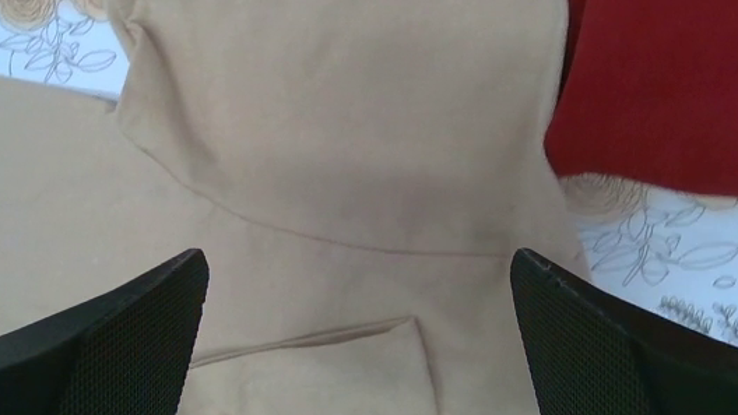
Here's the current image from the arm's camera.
Give the along-axis distance from the fingertip plane to the tan cloth near (338, 23). (in m) about 0.108 meters
Sideways adjustment for the tan cloth near (338, 23) in m? left 0.008 meters
